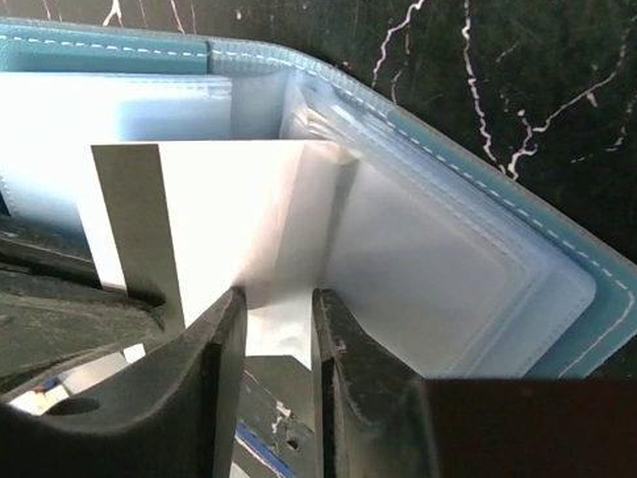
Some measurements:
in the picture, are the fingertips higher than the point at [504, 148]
no

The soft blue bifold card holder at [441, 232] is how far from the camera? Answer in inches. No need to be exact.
4

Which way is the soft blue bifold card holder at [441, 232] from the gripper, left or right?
right

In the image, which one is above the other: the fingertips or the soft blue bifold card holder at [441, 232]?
the soft blue bifold card holder at [441, 232]

